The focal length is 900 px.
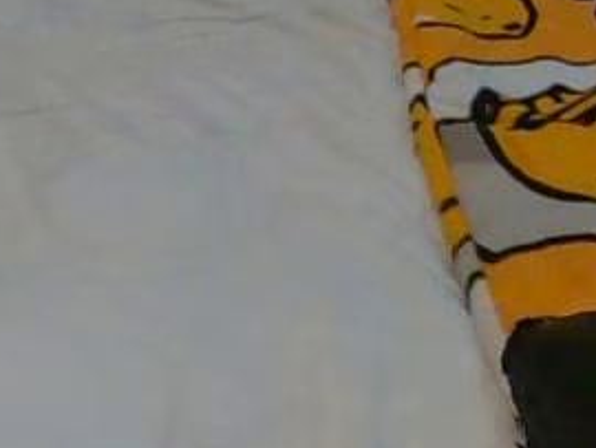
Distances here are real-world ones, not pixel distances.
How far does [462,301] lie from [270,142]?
0.15 metres

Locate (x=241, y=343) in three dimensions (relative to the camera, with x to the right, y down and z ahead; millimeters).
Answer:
(-22, 46, 346)

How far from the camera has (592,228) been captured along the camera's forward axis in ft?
1.27

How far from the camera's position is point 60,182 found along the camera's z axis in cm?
44.0

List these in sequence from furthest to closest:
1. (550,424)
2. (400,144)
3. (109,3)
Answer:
(109,3), (400,144), (550,424)

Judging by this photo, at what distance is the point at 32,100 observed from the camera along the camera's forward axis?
20.31 inches

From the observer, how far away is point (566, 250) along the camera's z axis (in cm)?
37.5

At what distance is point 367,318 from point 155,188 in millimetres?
135

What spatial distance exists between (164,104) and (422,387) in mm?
253

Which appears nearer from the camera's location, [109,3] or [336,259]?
[336,259]

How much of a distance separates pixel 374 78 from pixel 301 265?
18.9cm

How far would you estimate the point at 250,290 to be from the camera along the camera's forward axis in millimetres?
373

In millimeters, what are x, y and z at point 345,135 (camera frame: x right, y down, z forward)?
(23, -46, 482)

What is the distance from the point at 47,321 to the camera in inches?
13.89

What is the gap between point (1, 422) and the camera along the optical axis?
0.30m

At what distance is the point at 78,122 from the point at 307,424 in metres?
0.25

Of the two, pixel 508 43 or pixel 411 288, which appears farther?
pixel 508 43

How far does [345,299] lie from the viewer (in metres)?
0.37

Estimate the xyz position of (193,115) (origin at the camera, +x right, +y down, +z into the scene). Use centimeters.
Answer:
(-6.0, -6.0, 50.1)

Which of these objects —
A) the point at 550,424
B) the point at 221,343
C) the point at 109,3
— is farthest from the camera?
the point at 109,3

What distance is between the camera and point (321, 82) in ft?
1.76

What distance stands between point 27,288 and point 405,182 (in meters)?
0.19
